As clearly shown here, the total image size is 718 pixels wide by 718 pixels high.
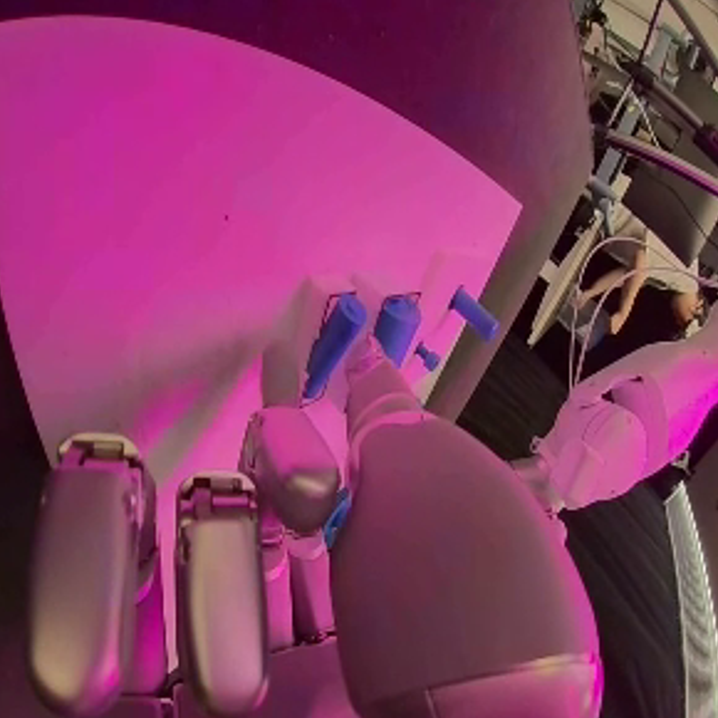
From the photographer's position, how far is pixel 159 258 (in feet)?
0.280

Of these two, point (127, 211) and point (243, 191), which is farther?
point (243, 191)

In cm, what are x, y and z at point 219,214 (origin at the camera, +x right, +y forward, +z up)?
(-4.1, 9.4, 3.7)

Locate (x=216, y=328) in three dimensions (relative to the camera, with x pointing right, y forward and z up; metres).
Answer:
(-0.051, 0.114, 0.010)

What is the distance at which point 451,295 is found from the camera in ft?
0.912

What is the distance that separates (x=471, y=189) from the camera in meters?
0.215

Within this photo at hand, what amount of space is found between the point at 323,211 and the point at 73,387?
0.100 metres

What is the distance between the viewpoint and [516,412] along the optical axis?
181.7cm

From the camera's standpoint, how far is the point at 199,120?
7.6 centimetres

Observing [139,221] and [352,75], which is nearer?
[139,221]

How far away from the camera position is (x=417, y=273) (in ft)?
0.698

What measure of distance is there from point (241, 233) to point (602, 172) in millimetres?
1438

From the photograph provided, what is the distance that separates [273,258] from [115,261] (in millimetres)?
57

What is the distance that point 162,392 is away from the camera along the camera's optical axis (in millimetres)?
106

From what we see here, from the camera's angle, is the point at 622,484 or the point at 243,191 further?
the point at 622,484

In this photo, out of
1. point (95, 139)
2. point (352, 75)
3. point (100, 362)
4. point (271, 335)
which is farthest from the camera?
point (271, 335)

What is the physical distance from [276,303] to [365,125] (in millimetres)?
66

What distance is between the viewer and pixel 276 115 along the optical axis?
9.2 cm

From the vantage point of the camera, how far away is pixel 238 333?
0.407 ft

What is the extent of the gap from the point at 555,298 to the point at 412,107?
1.757 metres

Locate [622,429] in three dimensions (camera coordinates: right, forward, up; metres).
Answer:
(0.282, 0.290, -0.045)

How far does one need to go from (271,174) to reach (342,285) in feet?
0.184

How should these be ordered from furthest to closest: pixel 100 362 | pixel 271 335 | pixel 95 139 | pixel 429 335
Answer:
1. pixel 429 335
2. pixel 271 335
3. pixel 100 362
4. pixel 95 139
